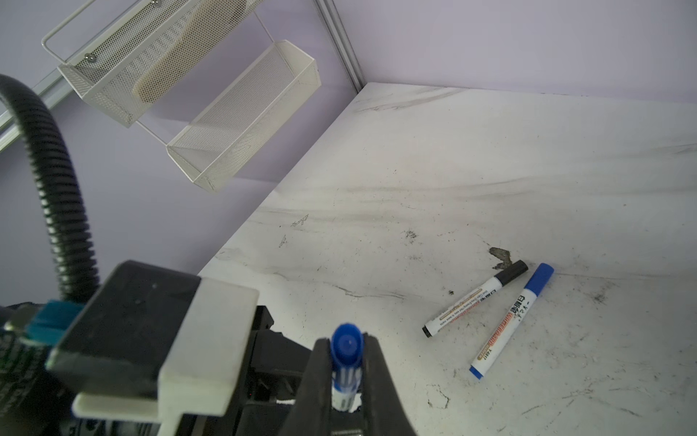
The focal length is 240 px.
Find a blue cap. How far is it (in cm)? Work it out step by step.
Position in the image: (538, 280)
Endpoints: (531, 291), (548, 265)
Apparent size = √((548 - 531)² + (291 - 265)²) = 31 px
Actual size ≈ 3.4 cm
Depth = focal length · actual size / apparent size = 240 · 3.4 / 31 = 26.3 cm
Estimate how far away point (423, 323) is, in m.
0.309
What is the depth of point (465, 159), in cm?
40.5
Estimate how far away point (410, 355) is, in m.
0.296
